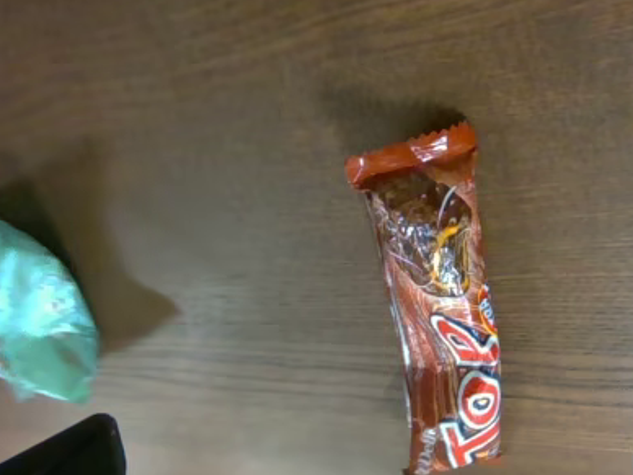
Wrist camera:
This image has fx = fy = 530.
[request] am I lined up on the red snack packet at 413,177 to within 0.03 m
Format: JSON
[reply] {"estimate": true}
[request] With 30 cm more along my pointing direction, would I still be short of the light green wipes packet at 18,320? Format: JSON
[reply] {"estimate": false}
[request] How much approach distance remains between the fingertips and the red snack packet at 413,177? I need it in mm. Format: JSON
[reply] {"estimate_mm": 117}
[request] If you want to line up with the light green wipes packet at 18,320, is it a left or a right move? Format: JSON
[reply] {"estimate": "left"}
